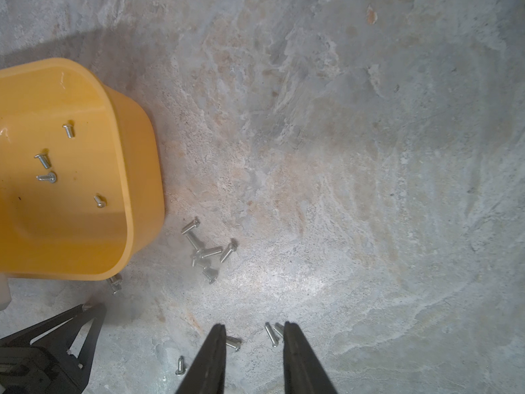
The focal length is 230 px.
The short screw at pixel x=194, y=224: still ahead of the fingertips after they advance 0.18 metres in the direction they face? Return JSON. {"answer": false}
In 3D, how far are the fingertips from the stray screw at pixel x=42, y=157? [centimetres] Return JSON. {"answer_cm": 31.4}
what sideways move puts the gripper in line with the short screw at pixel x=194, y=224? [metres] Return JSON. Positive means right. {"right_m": -0.065}
